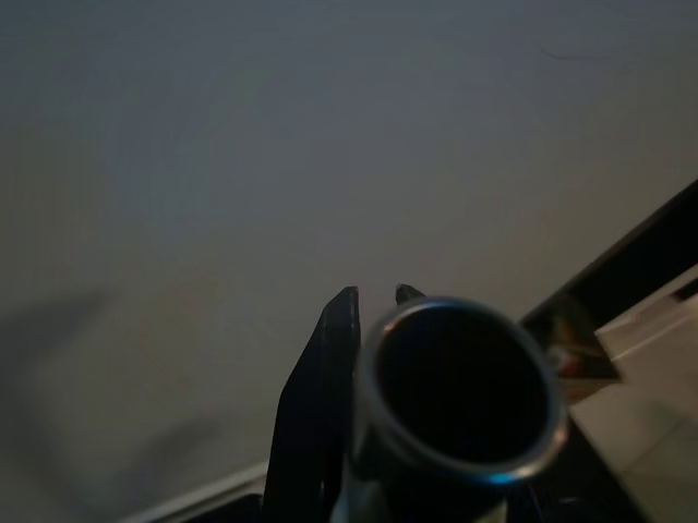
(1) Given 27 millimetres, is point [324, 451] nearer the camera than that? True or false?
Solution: false
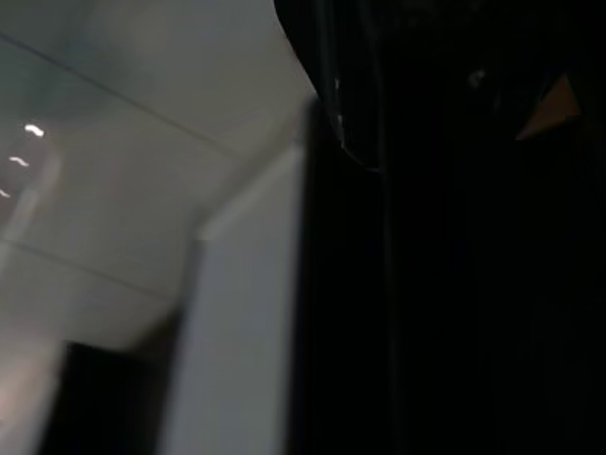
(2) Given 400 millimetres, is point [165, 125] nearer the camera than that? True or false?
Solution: false
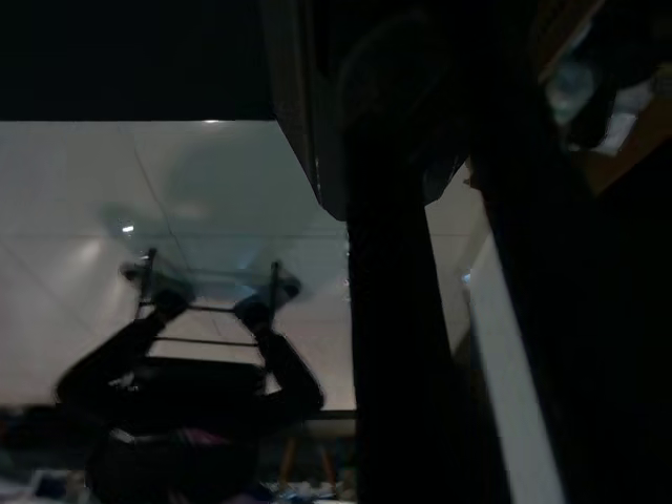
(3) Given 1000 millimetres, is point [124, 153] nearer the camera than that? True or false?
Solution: true
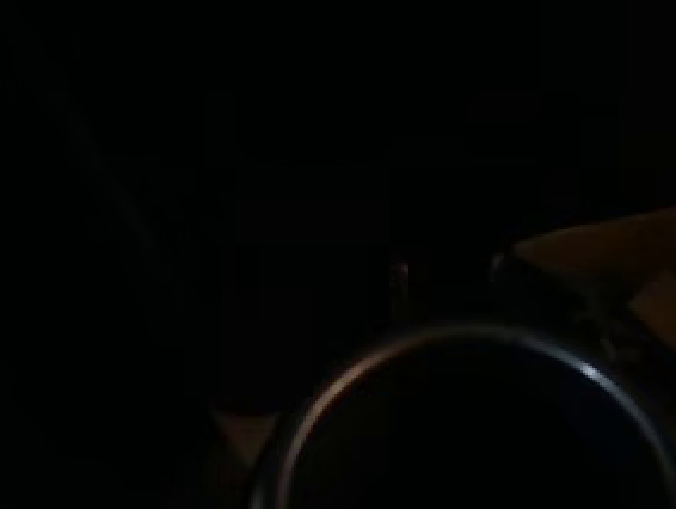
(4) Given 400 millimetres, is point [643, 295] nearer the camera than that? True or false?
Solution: false
